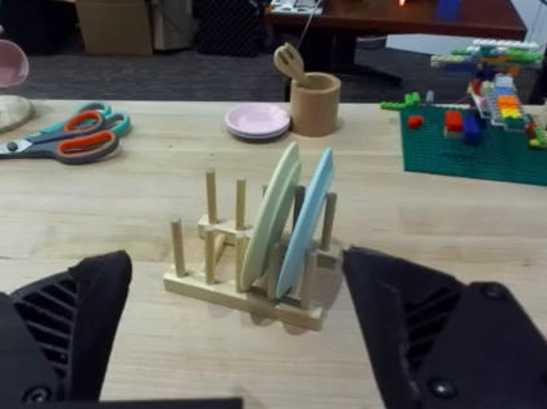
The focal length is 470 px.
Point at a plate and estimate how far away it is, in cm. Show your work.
Pixel: (324, 173)
Endpoints: (282, 295), (331, 151)
Span in pixels = √((331 − 282)² + (295 − 151)²) = 152 px
Real span ≈ 10.3 cm
Distance = focal length × real span ÷ span in pixels = 470 × 10.3 ÷ 152 = 31.8 cm
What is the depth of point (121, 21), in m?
2.98
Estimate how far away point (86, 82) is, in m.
2.84
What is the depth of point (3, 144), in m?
0.55
